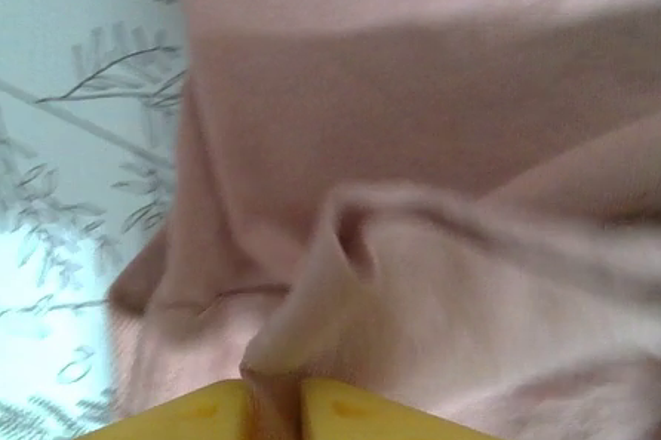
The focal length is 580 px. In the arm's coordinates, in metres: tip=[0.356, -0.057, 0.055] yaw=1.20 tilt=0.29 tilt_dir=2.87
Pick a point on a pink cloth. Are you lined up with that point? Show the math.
Pink cloth: at (457, 200)
Where the gripper would land: (277, 404)
Offset right in the picture ≈ 0.035 m
Offset up in the picture ≈ 0.029 m
Picture right, in the arm's axes = (cos(yaw), sin(yaw)) = (cos(1.20), sin(1.20)) = (0.362, 0.932)
Picture up, in the arm's axes = (-sin(yaw), cos(yaw)) = (-0.932, 0.362)
Move = offset right * picture right + offset up * picture up = 0.035 * (0.362, 0.932) + 0.029 * (-0.932, 0.362) = (-0.014, 0.043) m
Target = tip + move = (0.356, -0.057) + (-0.014, 0.043) = (0.342, -0.014) m
Length of the move = sqrt((-0.014)^2 + 0.043^2) = 0.045 m
Lined up (within 0.02 m)? 0.045 >= 0.02, so no
